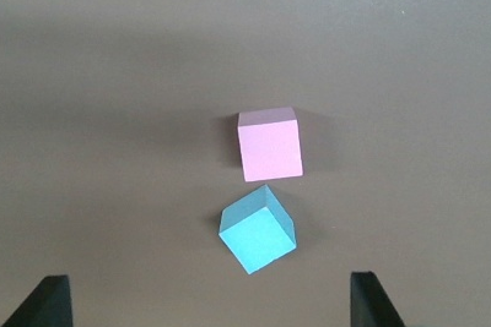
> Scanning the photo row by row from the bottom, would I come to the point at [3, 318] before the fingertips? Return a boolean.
True.
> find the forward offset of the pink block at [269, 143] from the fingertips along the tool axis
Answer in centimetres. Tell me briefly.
Approximately 31.2 cm.
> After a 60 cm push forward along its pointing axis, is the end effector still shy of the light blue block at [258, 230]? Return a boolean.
False
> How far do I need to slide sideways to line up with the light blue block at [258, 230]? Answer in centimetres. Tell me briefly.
3.0 cm to the right.
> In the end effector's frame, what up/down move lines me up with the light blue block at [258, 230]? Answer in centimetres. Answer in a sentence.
The up/down offset of the light blue block at [258, 230] from the tool axis, in the gripper's frame, is 11.3 cm down.
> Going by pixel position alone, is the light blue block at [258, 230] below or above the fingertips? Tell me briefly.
The light blue block at [258, 230] appears above the fingertips in the camera image.
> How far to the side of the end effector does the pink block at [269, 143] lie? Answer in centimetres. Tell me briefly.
For the pink block at [269, 143]: 4.0 cm to the right.
